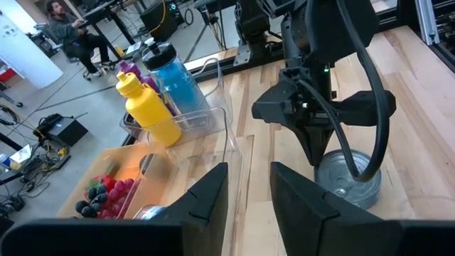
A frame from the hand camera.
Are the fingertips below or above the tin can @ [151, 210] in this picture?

above

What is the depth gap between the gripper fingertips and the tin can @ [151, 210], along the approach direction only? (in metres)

roughly 0.181 metres

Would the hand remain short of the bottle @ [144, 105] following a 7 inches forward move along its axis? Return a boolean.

true

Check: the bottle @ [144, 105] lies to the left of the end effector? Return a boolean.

true

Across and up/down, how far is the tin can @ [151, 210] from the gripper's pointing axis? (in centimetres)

left by 12.6 centimetres / down by 17.1 centimetres

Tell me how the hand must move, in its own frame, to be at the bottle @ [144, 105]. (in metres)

left by 0.192 metres / down by 0.063 metres / forward by 0.380 metres

